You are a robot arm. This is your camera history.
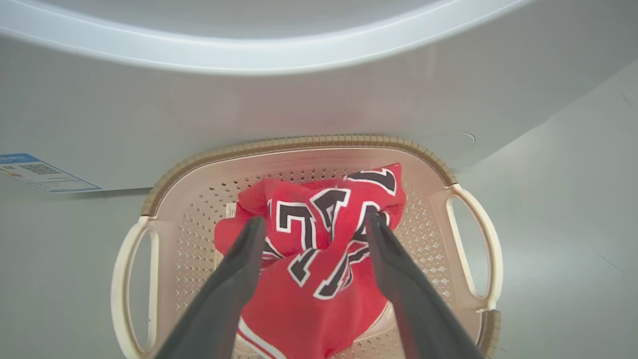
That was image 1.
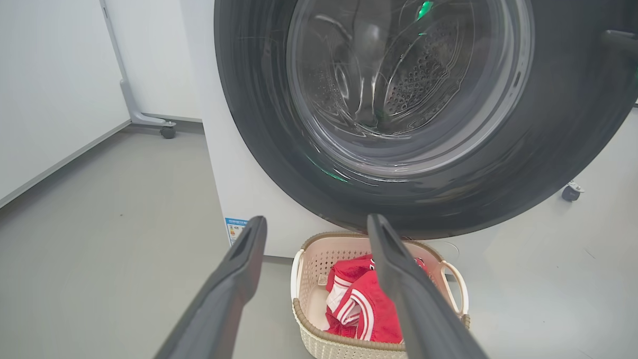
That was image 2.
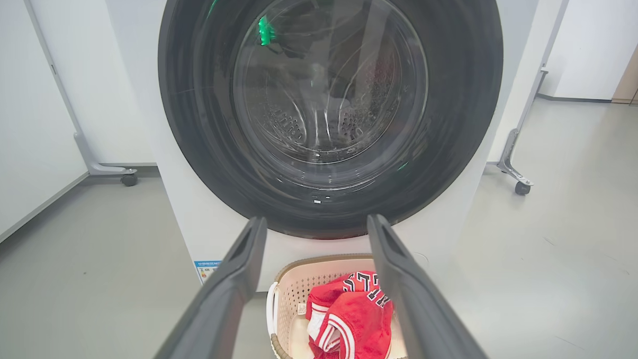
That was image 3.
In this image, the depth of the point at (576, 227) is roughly 84.7 cm.
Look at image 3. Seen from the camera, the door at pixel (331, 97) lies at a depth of 43.5 cm.
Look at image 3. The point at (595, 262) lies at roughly 71.7 cm from the camera.
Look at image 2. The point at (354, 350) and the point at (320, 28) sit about 44.8 cm from each other.
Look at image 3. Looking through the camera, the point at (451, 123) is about 38.4 cm away.
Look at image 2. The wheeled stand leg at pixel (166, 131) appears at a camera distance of 103.2 cm.
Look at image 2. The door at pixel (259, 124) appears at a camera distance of 38.8 cm.
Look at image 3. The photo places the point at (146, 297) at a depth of 59.4 cm.
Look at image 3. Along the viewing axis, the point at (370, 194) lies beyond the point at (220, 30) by 11.4 cm.
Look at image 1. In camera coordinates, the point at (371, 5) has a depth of 14.0 cm.
